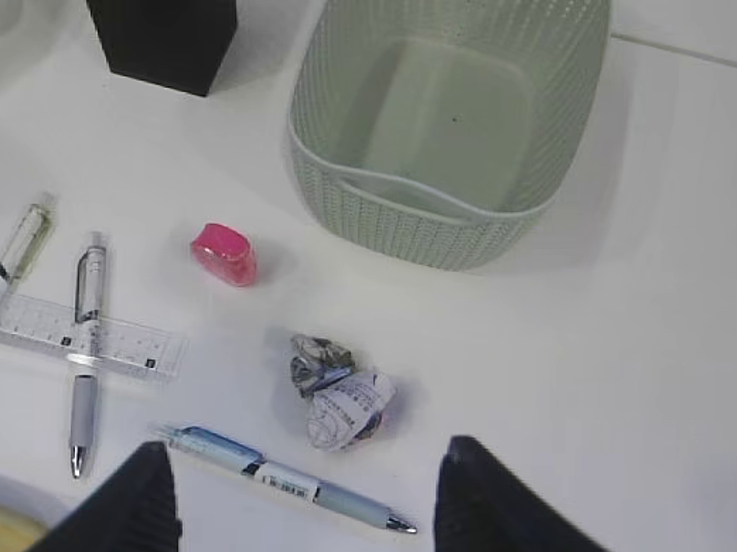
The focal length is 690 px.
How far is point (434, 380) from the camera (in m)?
0.399
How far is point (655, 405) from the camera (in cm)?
39.5
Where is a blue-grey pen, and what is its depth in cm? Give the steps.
Location: (200, 442)
Endpoints: (160, 427), (417, 529)
Span in pixels = √((417 - 160)² + (529 - 427)²) = 277 px
True span ≈ 14.8 cm
Depth = focal length · true span / span in pixels = 690 · 14.8 / 277 = 36.9 cm
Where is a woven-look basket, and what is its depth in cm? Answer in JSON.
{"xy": [439, 112], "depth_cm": 47.3}
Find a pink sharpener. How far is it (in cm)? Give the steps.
Location: (222, 251)
Endpoints: (199, 235), (255, 273)
Span in pixels = √((255 - 199)² + (273 - 235)²) = 68 px
True span ≈ 3.9 cm
Depth = focal length · true span / span in pixels = 690 · 3.9 / 68 = 39.6 cm
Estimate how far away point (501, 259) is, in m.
0.432
